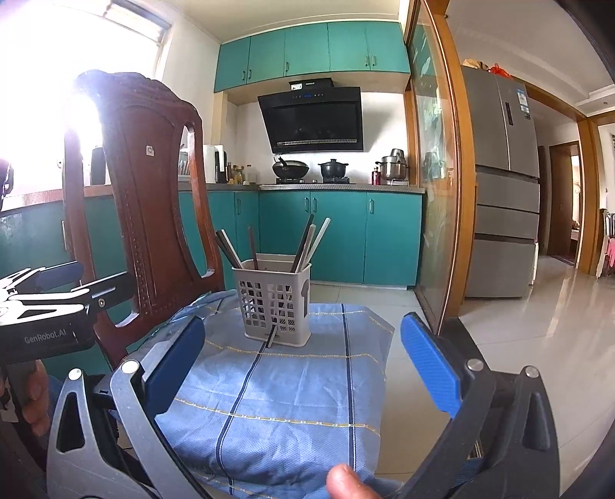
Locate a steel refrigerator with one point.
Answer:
[504, 184]

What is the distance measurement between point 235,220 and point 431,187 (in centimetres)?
135.7

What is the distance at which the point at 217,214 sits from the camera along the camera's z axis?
131.8 cm

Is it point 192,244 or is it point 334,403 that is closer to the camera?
point 334,403

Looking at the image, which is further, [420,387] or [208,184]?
[208,184]

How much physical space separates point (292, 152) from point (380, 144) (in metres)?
0.853

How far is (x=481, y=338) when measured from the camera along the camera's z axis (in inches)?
39.30

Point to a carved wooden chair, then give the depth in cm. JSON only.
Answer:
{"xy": [150, 207], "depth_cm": 40.5}

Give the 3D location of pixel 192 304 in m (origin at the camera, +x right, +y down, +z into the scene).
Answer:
(-0.279, 0.140, 0.537)

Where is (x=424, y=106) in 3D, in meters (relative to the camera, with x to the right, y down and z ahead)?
(0.902, -1.069, 1.371)

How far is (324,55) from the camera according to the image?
1521 millimetres

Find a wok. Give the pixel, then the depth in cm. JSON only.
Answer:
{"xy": [290, 169], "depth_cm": 188.0}

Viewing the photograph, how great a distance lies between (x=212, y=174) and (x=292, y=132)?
40.71 inches

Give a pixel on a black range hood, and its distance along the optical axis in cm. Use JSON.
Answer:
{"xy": [313, 119], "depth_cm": 187.6}

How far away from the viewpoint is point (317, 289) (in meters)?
1.792

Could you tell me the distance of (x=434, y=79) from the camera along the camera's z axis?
1.002 meters

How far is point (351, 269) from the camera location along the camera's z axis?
1801mm

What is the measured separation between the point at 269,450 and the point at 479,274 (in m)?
1.779

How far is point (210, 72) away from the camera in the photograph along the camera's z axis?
66.20 inches

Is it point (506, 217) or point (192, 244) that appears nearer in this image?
point (192, 244)

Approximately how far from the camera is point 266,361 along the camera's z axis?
391mm
